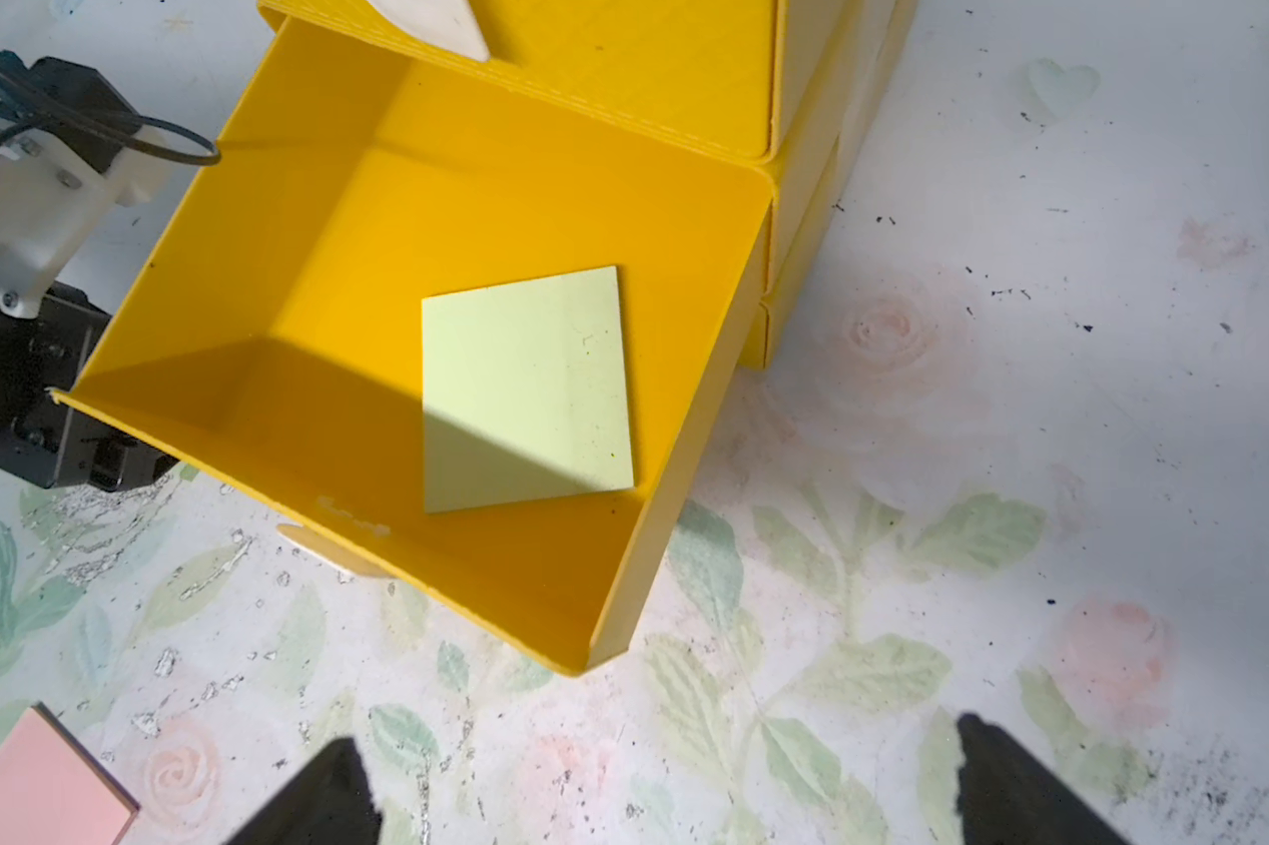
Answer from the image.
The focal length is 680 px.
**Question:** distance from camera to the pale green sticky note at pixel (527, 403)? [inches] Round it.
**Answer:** It's roughly 10 in from the lens.

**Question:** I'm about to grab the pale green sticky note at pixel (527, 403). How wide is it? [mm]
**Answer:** roughly 76 mm

